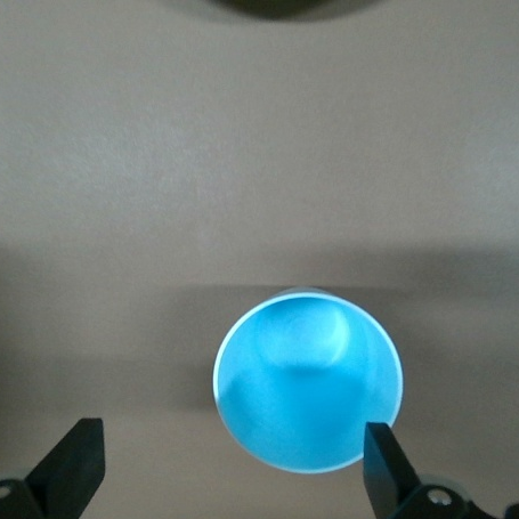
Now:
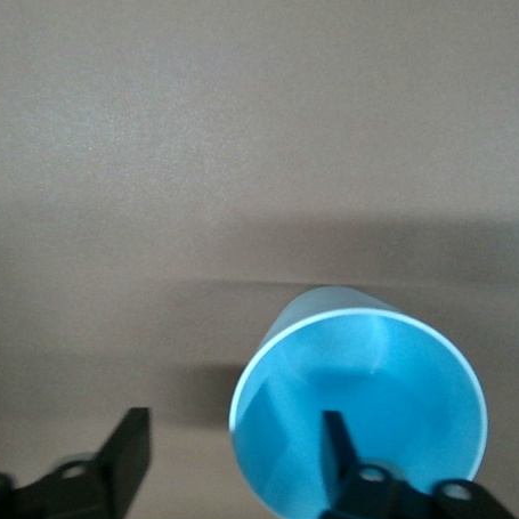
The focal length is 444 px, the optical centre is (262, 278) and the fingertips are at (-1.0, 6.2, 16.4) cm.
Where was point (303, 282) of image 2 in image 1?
[279, 284]
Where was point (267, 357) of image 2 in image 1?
[245, 344]
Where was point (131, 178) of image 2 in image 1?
[139, 205]
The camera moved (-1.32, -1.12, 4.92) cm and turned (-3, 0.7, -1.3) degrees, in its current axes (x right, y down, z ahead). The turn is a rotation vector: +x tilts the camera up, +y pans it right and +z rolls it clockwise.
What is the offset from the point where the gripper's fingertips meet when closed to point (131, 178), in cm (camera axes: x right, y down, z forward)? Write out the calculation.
In image 1: (139, 205)
Lens distortion: small
With the camera's turn undone = (139, 205) rotated by (3, -0.7, 1.3) degrees = (134, 178)
Parallax in x = 134 - 131 = 3 px, too small to triangulate
Estimated depth ~ 20.5 cm
Right of the camera = (x - centre x) * depth / focal length = (131 - 262) * 20.5 / 444 = -6.0 cm
Down from the camera = (y - centre y) * depth / focal length = (178 - 278) * 20.5 / 444 = -4.6 cm
Offset = (right, down, depth) - fingertips = (-6.0, -4.6, 20.5) - (-1.0, 6.2, 16.4) = (-5.0, -10.8, 4.1) cm
Would closing now pinch that exact spot? no
